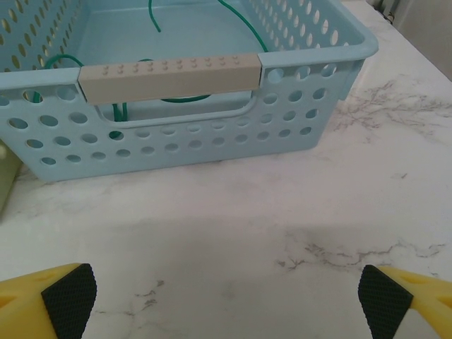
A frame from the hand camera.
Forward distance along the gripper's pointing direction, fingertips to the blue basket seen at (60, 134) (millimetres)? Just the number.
71

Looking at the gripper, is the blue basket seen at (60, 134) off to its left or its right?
left

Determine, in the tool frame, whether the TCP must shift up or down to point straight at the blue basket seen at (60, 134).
up

